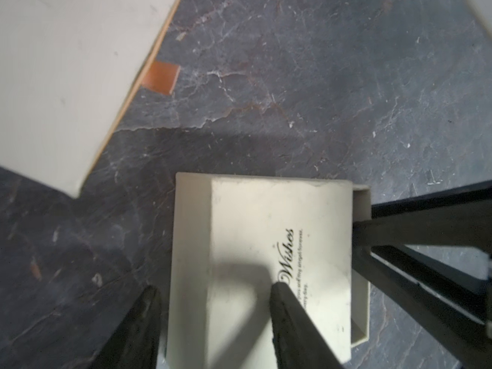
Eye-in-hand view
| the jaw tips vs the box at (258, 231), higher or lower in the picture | Lower |
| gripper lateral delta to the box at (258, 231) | Right: 1.7 centimeters |
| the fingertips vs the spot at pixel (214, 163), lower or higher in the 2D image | Lower |
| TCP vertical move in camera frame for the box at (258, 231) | Up |
